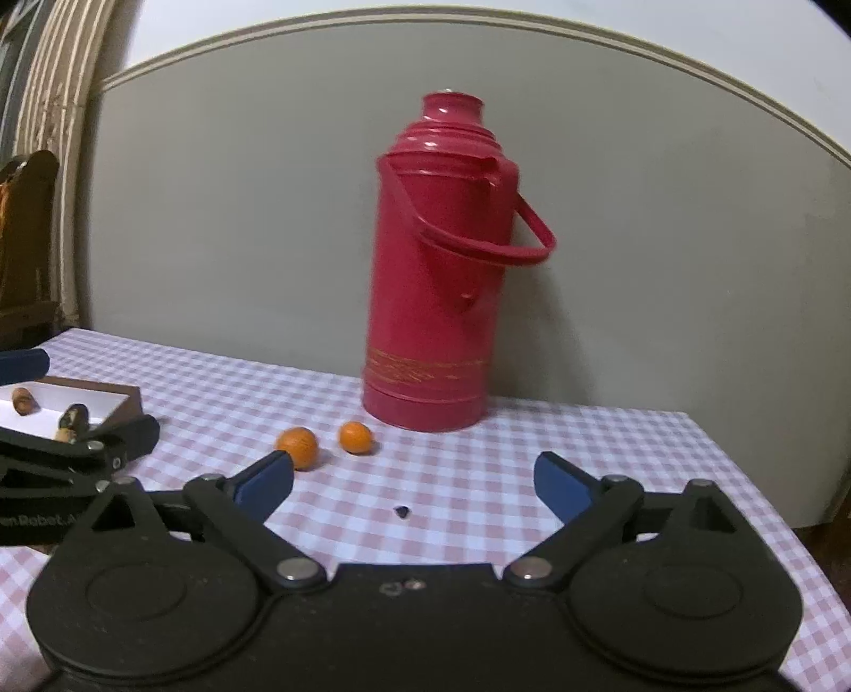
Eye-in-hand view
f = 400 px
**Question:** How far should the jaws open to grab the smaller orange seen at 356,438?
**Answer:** The smaller orange seen at 356,438: about 1.3 inches.

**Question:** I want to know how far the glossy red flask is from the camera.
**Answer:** The depth is 13.8 inches.

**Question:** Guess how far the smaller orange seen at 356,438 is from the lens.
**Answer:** The camera is 14.1 inches from the smaller orange seen at 356,438.

